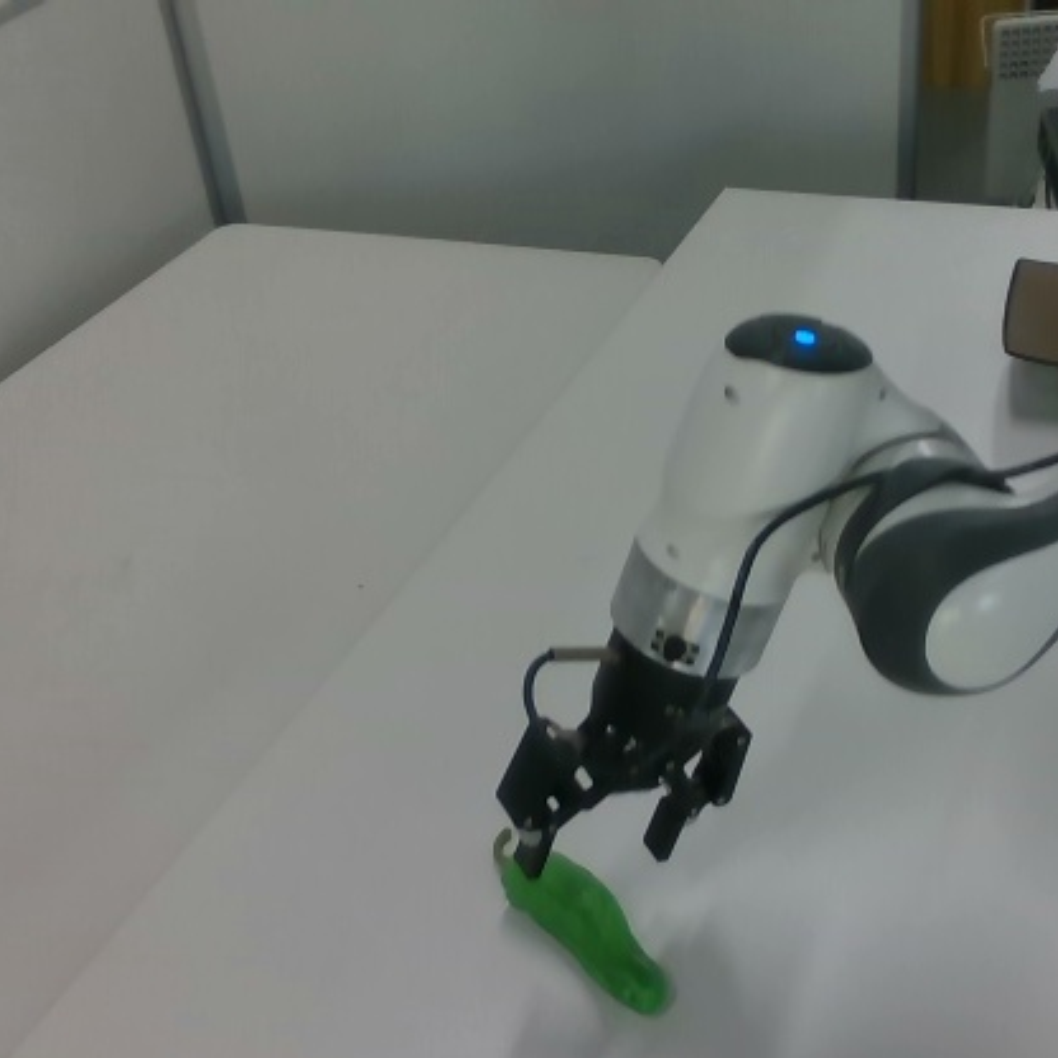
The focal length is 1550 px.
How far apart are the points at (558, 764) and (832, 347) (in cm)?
26.7
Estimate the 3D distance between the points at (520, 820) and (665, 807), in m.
0.12
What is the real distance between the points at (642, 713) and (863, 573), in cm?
15.4
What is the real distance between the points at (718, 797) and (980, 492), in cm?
27.8
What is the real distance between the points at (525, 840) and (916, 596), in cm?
28.9
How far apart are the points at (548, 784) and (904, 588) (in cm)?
23.9
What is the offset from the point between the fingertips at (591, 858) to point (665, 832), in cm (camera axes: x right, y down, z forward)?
4.4, -1.4, 1.1
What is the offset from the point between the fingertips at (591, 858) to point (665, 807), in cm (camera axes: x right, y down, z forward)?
4.4, -2.9, 1.1
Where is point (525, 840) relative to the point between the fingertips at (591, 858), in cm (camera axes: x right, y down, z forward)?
-3.6, -1.8, -4.7
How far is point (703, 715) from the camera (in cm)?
83.2
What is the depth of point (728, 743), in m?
0.90
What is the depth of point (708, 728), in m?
0.84
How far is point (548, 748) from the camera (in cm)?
83.2
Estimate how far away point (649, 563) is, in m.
0.79
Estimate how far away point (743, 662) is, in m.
0.81
